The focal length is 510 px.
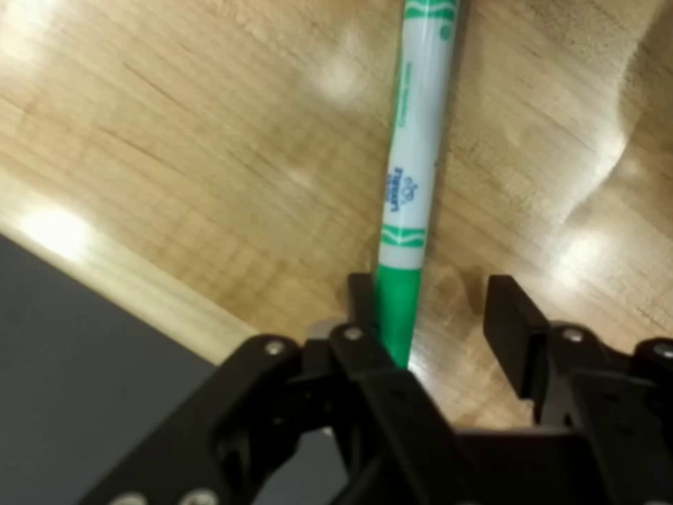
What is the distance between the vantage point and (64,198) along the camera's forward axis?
6.89 inches

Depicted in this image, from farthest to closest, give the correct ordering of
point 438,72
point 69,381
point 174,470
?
point 69,381, point 438,72, point 174,470

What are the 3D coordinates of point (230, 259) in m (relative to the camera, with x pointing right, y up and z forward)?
(-0.037, -0.002, 0.179)

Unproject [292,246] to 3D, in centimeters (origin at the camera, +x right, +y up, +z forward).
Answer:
(-1.5, 0.2, 17.7)

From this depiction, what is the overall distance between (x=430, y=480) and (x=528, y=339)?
2.82 inches

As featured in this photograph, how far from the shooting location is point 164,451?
8.6cm

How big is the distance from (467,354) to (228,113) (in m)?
0.117

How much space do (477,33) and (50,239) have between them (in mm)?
158

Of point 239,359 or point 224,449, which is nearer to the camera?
point 224,449

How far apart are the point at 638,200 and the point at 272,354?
5.31 inches

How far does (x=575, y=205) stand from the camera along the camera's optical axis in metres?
0.172

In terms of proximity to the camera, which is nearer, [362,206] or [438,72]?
[438,72]

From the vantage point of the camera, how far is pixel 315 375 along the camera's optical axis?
0.116m

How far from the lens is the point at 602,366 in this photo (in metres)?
0.111

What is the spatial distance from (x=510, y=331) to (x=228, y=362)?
0.270ft

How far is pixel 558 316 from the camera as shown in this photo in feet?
0.596

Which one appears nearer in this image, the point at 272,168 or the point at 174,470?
the point at 174,470

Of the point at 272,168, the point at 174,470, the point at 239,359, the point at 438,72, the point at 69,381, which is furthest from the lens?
the point at 69,381

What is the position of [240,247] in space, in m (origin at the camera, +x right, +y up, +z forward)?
(-0.033, 0.002, 0.178)

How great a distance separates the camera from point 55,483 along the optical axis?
8.10 inches

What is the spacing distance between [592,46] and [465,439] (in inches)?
5.27

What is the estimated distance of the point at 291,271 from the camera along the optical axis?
0.179m

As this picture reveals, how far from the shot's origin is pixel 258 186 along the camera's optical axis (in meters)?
0.173
